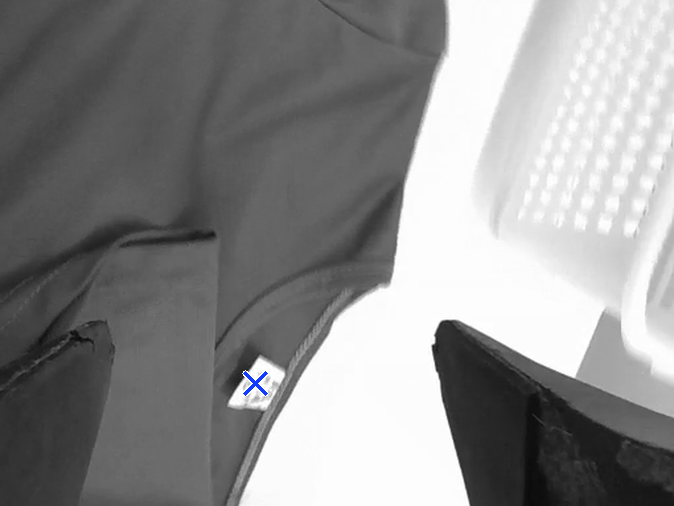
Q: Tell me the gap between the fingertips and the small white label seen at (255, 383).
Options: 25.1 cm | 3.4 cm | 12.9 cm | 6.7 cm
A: 12.9 cm
